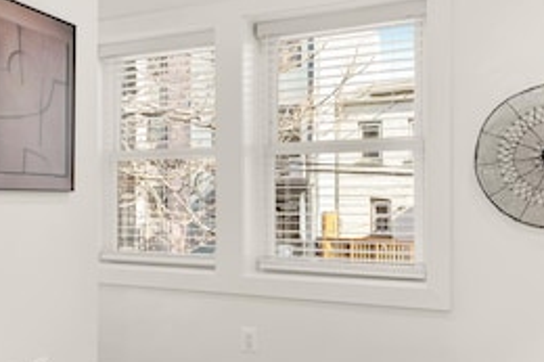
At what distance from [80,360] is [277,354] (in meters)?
1.04

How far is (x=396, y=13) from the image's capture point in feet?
11.1

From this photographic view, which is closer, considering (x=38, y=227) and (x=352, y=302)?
(x=38, y=227)

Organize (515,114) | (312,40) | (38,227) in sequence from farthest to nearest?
(312,40) > (515,114) > (38,227)

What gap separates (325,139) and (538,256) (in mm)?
1131

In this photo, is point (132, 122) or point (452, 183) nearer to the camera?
point (452, 183)

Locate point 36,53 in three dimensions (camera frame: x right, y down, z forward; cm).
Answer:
(-93, -51, 253)

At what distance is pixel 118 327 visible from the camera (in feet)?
12.3

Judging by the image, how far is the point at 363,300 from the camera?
3267 mm

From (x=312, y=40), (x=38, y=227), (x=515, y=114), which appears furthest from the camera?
(x=312, y=40)

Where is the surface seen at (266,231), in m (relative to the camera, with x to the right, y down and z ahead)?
(-0.04, 0.27, 3.66)

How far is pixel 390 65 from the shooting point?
3.45 metres

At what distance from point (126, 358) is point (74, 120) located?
5.20 feet

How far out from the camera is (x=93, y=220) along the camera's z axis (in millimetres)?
2930

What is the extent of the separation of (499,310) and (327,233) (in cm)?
89

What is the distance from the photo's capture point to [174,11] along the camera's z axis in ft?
12.0

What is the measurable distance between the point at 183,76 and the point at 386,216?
1385 mm

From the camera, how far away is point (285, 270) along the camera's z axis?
3.58 m

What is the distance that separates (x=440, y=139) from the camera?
3.18 meters

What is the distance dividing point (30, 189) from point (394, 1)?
1.94 m

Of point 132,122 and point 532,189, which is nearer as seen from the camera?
point 532,189

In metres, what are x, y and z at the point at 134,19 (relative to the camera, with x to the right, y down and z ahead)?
(-0.79, -0.93, 3.75)

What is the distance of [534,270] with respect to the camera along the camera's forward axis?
304cm
